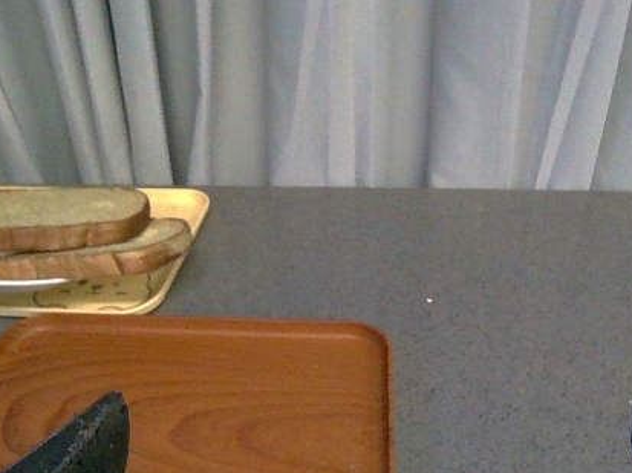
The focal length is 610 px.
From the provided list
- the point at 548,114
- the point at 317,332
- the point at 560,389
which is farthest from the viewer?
the point at 548,114

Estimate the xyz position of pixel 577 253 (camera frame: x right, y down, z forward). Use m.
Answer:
(0.256, 0.017, 0.588)

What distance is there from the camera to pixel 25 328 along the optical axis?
1.635 feet

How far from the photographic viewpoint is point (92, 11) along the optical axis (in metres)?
0.635

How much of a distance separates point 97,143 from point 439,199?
401 millimetres

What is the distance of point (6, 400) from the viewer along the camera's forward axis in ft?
1.424

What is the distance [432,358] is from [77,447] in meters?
0.403

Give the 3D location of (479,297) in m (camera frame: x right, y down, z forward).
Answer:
(0.144, 0.054, 0.528)

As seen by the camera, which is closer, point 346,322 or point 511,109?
point 346,322

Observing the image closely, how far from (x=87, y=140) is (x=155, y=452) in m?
0.443

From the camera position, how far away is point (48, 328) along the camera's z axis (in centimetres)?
50.4

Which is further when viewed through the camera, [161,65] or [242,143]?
[242,143]

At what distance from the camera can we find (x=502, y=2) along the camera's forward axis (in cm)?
57.4

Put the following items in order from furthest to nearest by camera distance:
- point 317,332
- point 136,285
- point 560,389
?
point 136,285 > point 317,332 > point 560,389

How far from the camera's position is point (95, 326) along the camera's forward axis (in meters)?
0.503

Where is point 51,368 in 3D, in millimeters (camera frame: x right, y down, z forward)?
(-202, 101, 464)

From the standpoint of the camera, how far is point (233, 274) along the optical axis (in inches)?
22.47

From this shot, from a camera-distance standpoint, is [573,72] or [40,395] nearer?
[40,395]

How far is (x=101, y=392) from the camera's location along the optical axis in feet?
1.441

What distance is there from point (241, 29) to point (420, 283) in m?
0.324

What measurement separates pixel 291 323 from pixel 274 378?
0.056 m

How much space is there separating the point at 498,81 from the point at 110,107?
41.8 centimetres

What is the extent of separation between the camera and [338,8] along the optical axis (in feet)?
1.991
